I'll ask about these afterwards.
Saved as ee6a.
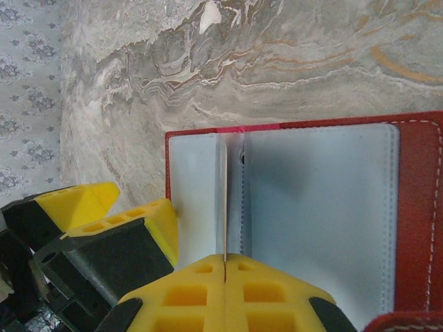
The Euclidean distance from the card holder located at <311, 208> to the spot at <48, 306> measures 5.1 in.
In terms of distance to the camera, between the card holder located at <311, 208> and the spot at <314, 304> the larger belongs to the card holder located at <311, 208>.
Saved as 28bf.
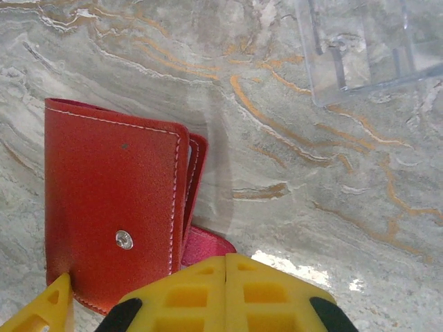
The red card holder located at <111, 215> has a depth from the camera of 4.3 in.
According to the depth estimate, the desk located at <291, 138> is 4.3 in from the camera.
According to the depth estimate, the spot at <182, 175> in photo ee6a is 6.6 in from the camera.
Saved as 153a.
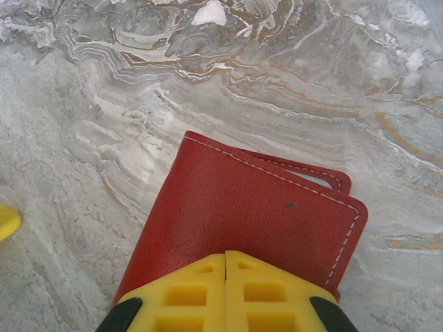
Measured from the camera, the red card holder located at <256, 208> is 3.6 in away.
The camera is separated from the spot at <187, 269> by 3.1 in.
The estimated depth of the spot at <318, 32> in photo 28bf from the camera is 4.0 in.
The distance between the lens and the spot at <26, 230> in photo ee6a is 8.0 in.
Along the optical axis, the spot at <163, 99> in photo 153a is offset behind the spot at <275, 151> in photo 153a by 0.9 in.
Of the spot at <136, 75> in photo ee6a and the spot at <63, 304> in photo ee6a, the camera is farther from the spot at <136, 75> in photo ee6a.
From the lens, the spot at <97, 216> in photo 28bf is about 4.5 in away.
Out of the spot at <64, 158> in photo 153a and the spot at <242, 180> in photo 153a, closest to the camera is the spot at <242, 180> in photo 153a.
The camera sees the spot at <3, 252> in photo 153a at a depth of 5.4 in.
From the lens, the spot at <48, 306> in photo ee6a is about 5.0 in away.
